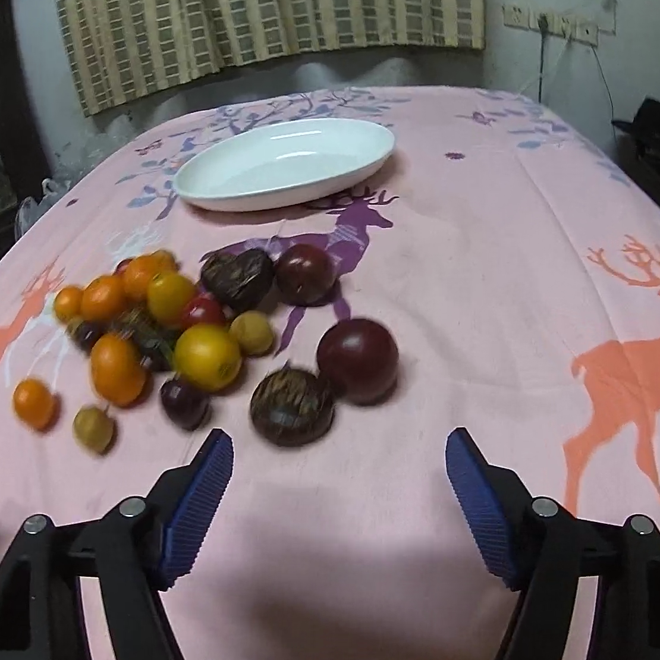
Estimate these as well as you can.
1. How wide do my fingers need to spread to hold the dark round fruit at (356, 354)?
roughly 0.038m
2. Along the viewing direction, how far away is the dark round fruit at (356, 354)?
About 0.168m from the camera.
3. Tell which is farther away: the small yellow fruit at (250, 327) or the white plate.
My answer is the white plate.
